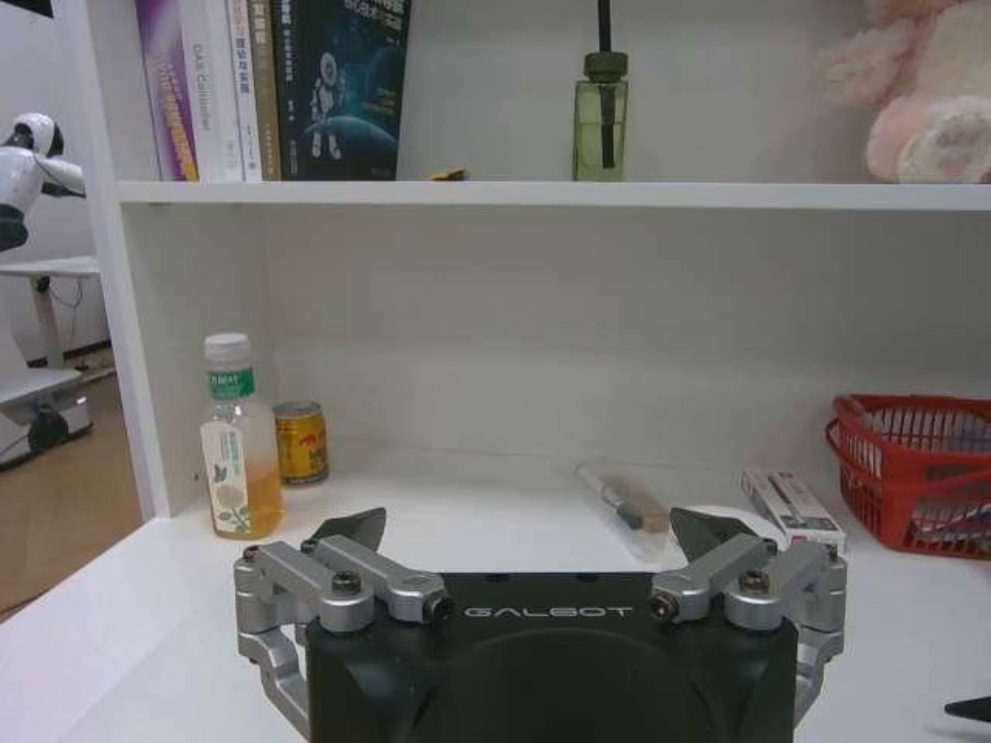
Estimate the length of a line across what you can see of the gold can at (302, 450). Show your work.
Actual span ≈ 9.5 cm
Edges: (298, 403), (305, 483)
Span in pixels = √((305 - 298)² + (483 - 403)²) = 80 px
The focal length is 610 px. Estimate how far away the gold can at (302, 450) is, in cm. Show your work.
Depth = focal length × actual span / span in pixels = 610 × 9.5 / 80 = 72.4 cm
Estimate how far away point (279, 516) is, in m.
0.639
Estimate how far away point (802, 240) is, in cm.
68.8
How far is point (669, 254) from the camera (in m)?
0.716
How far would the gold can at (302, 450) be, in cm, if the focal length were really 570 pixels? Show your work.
Depth = focal length × actual span / span in pixels = 570 × 9.5 / 80 = 67.7 cm
